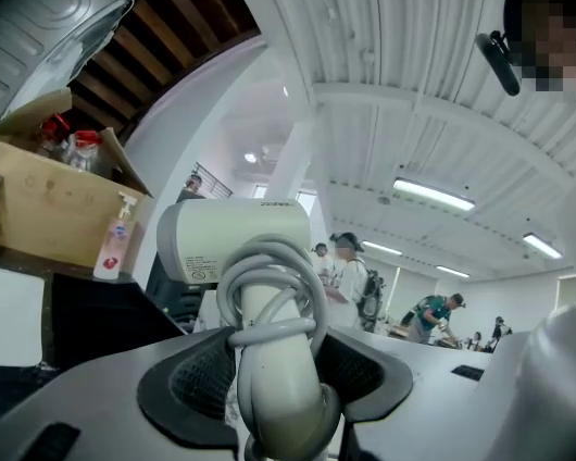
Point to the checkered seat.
checkered seat not visible
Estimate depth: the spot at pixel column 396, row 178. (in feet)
6.4
